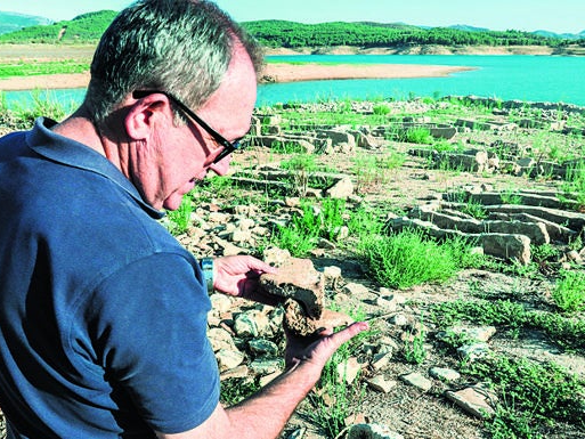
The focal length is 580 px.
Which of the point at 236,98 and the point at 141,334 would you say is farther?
the point at 236,98

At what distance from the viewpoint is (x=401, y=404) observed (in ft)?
10.2

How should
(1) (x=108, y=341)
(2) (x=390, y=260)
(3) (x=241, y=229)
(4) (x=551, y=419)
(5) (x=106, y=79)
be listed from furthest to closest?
(3) (x=241, y=229) > (2) (x=390, y=260) > (4) (x=551, y=419) > (5) (x=106, y=79) > (1) (x=108, y=341)

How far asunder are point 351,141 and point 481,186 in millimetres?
3053

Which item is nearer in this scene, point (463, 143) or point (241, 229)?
point (241, 229)

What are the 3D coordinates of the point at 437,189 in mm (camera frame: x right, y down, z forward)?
(1827, -374, 7348)

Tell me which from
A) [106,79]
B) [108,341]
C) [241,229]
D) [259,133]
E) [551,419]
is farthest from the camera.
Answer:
[259,133]

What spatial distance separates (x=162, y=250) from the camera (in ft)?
4.20

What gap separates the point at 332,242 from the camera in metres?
5.44

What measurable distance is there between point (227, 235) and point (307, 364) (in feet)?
11.5

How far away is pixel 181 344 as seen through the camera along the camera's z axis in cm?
129

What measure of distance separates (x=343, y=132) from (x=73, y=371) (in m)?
9.31

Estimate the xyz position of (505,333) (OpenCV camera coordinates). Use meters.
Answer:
(1.38, 0.74, 3.79)

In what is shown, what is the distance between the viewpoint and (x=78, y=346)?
1.26 meters

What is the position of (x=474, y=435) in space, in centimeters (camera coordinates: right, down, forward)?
(89, 105, 284)

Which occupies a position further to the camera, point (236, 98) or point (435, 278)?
point (435, 278)

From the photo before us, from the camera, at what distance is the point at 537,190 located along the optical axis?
6.97 m

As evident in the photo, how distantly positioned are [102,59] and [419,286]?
352 cm

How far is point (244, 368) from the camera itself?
333 cm

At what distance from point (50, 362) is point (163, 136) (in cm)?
62

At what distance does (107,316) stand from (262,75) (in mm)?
922

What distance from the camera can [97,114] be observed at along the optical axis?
1.50m

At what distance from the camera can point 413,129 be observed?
11403 millimetres
